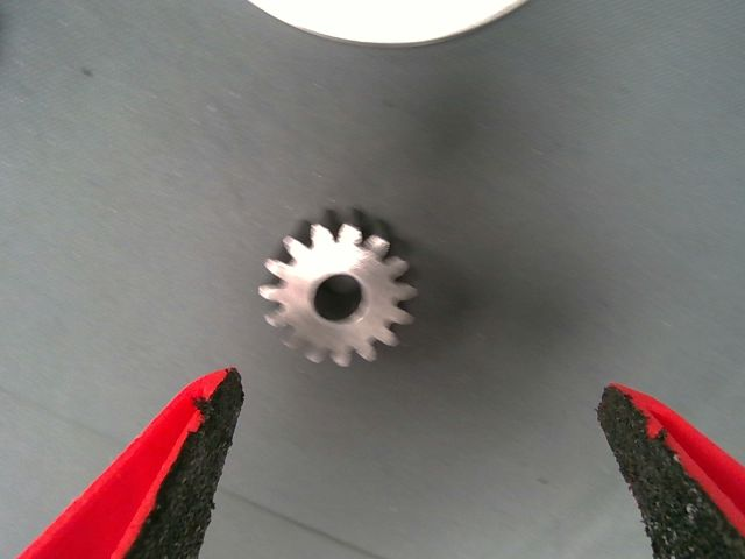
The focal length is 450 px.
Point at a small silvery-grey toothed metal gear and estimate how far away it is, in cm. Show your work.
Location: (347, 270)
Edges: (301, 349), (375, 235)
Size in pixels = sqrt((375 - 301)**2 + (349 - 235)**2) = 136 px
True size ~ 3.8 cm
Depth = focal length * true size / size in pixels = 450 * 3.8 / 136 = 12.6 cm
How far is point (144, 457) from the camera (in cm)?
6.8
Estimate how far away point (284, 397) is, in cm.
16.0
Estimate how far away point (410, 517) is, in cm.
18.1
